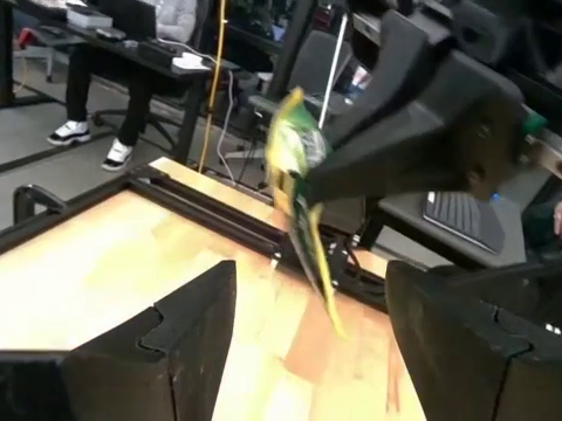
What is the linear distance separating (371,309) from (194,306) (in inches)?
24.38

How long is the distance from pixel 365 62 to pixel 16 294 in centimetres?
45.7

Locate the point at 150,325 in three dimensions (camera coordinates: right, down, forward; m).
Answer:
(-0.024, 0.021, 0.068)

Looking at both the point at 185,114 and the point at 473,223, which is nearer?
the point at 473,223

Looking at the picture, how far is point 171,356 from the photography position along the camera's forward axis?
2.43 inches

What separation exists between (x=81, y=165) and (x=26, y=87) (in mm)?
1310

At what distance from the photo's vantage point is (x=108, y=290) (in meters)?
0.49

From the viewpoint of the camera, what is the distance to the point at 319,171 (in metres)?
0.15

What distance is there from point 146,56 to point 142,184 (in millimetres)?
1518

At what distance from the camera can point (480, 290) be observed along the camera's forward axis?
1.922ft

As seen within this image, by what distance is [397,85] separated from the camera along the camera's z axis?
153 mm

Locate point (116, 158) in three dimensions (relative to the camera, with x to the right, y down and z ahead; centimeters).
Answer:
(-108.9, -34.5, 249.2)

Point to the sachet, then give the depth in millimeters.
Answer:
(302, 200), 148 millimeters

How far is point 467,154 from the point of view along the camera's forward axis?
14.8 centimetres

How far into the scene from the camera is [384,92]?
0.16 meters

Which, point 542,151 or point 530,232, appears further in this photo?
point 530,232

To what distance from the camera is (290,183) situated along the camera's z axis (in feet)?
0.47
